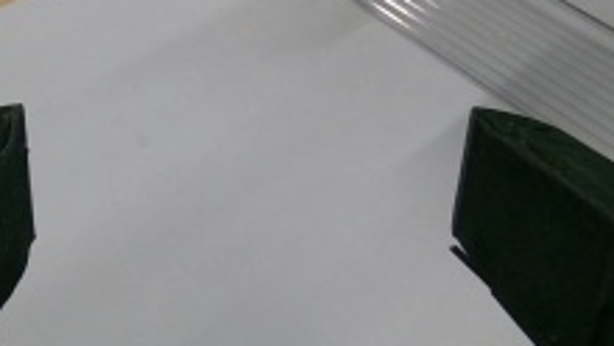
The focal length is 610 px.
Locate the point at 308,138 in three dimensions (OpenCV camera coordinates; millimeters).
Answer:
(-1, -19, 336)

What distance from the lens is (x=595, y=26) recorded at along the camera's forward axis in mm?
312

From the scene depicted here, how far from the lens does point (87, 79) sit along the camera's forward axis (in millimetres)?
334

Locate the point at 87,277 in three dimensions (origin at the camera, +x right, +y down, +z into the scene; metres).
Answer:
(-0.100, 0.048, 0.267)

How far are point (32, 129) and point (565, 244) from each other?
0.946 feet

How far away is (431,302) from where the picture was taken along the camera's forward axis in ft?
0.961

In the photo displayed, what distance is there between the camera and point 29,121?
0.310 meters

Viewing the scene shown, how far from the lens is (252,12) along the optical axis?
387 millimetres

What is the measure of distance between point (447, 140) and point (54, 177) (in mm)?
214

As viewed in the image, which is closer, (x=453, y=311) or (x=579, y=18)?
(x=453, y=311)

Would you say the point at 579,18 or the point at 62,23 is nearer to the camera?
the point at 579,18

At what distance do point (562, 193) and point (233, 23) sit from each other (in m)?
0.319

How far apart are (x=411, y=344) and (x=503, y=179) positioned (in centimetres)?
19.9

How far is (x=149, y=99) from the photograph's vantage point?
33.3cm

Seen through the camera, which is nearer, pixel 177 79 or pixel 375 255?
pixel 375 255

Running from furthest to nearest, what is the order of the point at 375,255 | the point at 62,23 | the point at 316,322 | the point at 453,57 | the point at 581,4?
the point at 581,4, the point at 453,57, the point at 62,23, the point at 375,255, the point at 316,322

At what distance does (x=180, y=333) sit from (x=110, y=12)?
0.700ft

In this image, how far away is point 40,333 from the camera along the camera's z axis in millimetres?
249

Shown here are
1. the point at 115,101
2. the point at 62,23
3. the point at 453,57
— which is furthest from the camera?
the point at 453,57

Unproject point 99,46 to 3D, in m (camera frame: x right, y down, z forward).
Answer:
(-0.126, -0.077, 0.349)

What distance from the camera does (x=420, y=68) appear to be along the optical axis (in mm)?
382

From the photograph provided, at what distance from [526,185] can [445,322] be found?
0.688 ft

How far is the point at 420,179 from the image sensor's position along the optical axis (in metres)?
0.333
